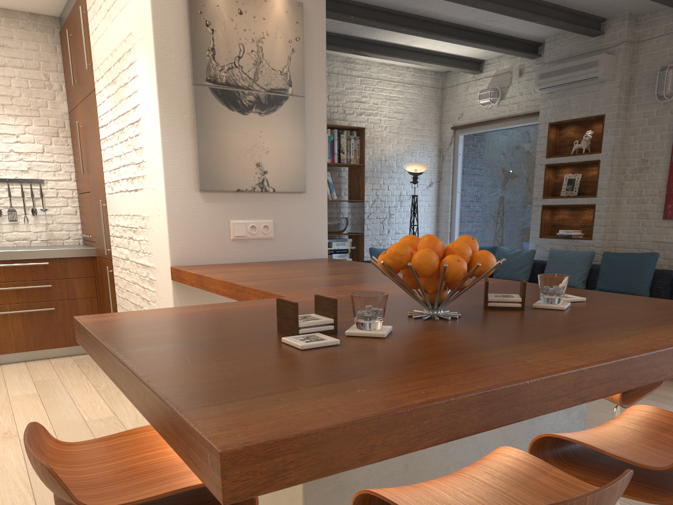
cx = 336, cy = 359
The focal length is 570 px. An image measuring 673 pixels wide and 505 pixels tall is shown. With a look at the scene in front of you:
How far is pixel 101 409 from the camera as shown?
3602 millimetres

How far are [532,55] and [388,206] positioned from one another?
2424mm

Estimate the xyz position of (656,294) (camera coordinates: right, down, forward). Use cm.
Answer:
(298, -60, 532)

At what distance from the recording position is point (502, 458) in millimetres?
1263

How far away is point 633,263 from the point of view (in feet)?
17.6

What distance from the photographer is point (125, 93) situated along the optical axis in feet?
11.1

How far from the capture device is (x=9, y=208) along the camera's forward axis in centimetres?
493

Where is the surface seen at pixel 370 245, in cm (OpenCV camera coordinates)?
(46, -154, 778)

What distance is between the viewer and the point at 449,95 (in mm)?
7786

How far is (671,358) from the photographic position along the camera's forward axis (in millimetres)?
1223

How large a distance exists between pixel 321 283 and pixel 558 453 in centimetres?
119

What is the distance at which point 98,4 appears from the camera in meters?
3.62

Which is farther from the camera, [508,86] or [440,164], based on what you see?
[440,164]

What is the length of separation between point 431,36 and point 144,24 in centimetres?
378

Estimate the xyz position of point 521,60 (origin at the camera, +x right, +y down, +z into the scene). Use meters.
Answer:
(2.18, -3.53, 6.76)

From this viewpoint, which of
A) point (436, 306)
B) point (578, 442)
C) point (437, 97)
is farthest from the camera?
point (437, 97)

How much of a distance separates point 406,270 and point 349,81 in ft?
21.2

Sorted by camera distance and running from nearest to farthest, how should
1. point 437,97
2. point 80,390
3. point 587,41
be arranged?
point 80,390
point 587,41
point 437,97

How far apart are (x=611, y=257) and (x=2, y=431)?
5297 mm

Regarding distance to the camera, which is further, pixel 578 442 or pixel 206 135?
pixel 206 135

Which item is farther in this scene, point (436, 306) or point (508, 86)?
point (508, 86)

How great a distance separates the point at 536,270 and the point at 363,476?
567 centimetres

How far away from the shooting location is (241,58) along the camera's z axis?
304 centimetres
